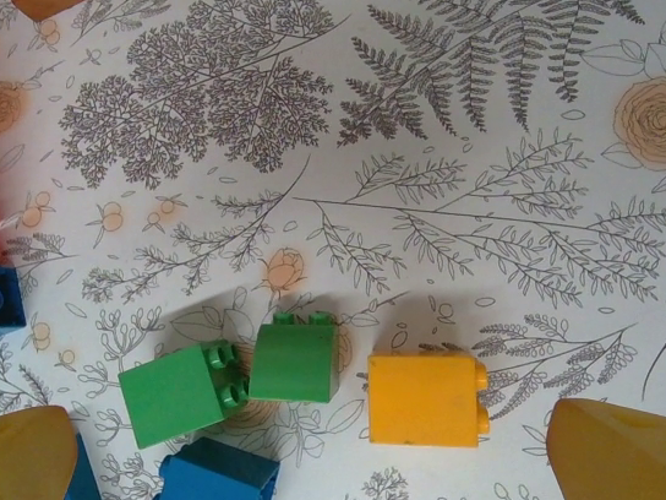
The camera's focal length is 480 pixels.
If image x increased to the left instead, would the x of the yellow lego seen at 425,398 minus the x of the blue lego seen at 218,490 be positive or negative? negative
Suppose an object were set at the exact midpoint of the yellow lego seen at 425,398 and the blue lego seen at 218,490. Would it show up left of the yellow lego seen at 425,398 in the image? yes
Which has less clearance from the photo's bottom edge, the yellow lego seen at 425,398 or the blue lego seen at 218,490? the blue lego
